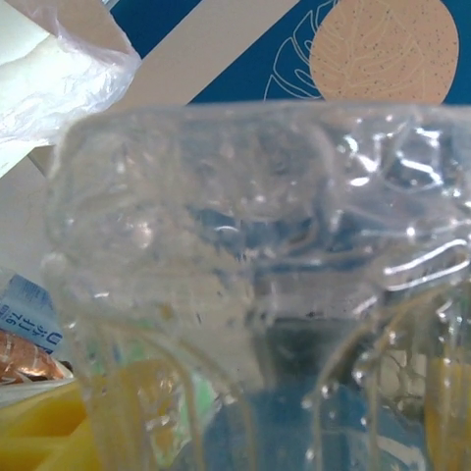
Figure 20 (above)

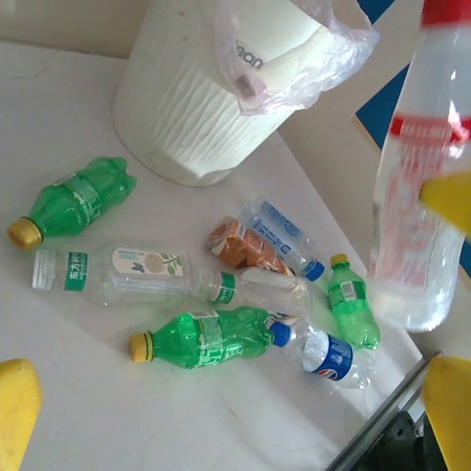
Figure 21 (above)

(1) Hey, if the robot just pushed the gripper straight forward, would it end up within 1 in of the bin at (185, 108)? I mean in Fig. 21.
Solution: no
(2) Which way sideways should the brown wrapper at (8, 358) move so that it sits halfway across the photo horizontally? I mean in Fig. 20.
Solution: right
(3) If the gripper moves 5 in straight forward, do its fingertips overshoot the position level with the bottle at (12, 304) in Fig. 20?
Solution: no
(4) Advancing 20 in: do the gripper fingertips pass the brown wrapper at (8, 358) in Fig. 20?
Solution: yes
